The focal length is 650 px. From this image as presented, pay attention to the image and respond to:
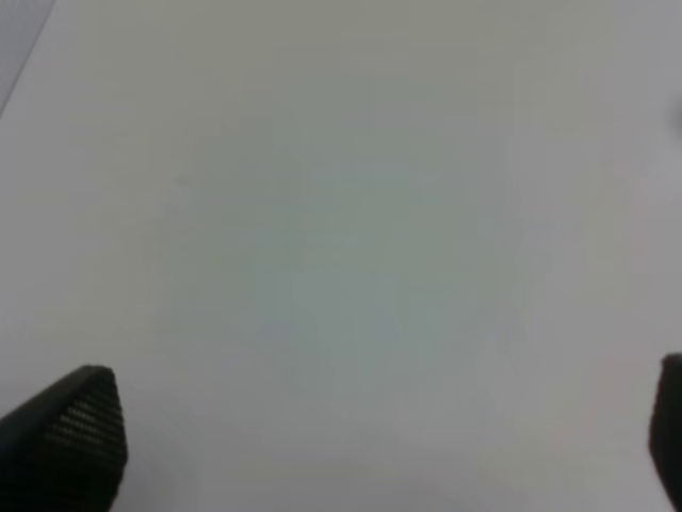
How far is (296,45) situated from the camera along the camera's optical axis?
0.49m

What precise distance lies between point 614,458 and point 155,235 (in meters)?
0.26

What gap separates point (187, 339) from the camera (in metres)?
0.33

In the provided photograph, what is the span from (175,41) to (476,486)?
38.2 centimetres

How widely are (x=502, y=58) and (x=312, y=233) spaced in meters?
0.22

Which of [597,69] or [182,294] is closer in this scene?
[182,294]

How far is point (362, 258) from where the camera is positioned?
0.36 m

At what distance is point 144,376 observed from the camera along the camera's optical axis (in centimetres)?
31.8

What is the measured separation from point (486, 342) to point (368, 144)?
0.525 ft

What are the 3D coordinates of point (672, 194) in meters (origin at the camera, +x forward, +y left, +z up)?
(0.394, -0.200, 0.035)

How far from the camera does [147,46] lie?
489 mm

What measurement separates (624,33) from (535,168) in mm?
176

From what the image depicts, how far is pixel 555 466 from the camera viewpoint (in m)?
0.29

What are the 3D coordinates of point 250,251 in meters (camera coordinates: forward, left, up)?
(0.367, 0.051, 0.001)

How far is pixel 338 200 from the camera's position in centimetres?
39.2

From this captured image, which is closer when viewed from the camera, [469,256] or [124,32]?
[469,256]

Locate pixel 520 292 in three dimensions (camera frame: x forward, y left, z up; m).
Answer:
(0.348, -0.097, -0.022)

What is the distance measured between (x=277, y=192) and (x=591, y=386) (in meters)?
0.21

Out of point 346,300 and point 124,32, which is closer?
point 346,300

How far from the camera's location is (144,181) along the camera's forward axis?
403mm

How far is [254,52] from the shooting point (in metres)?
0.48
